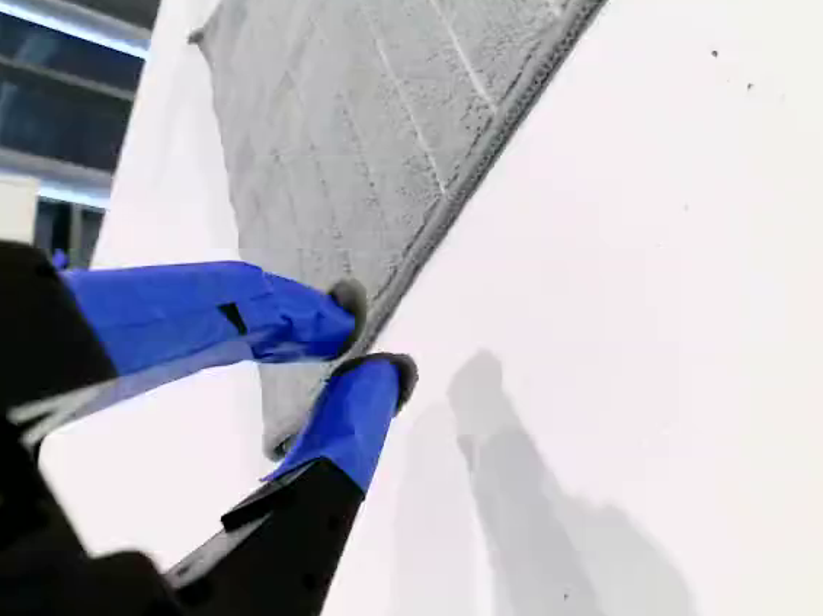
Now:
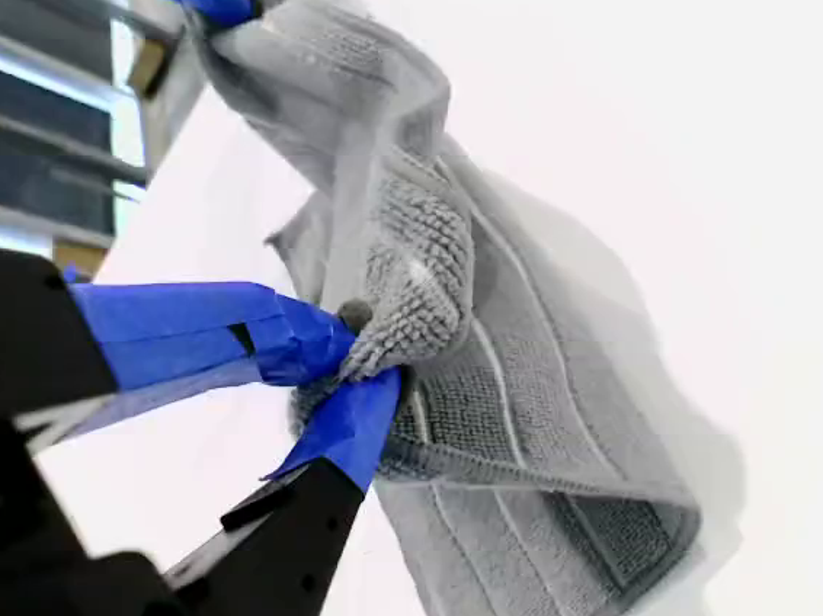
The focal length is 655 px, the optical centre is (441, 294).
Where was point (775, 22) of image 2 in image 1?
out of view
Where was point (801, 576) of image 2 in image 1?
[640, 164]
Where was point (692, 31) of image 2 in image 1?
out of view
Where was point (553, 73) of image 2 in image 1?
out of view
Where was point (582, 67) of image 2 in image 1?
out of view
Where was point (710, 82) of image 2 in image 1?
out of view
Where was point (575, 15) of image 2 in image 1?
out of view
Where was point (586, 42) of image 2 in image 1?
out of view
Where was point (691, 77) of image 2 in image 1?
out of view
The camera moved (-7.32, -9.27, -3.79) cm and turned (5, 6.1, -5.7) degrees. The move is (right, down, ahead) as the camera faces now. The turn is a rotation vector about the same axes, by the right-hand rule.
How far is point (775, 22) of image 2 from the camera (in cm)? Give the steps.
In image 1: out of view, so can't triangulate
Depth ≈ 22.2 cm
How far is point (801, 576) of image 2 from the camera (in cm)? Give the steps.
In image 1: (640, 164)
Lens distortion: small
Without the rotation = (640, 164) rotated by (-5, -6.1, 5.7) degrees = (573, 241)
Disparity in y = 241 − 576 = -335 px
Pixels from centre = 241 − 294 = -53 px
Depth = (focal length × move down − pixels from centre × move ahead) ÷ disparity = (655 × (-9.27) − (-53) × (-3.79)) ÷ (-335) = (-6071.85 − 200.87) ÷ (-335) = -6272.72 ÷ (-335) = 18.7 cm
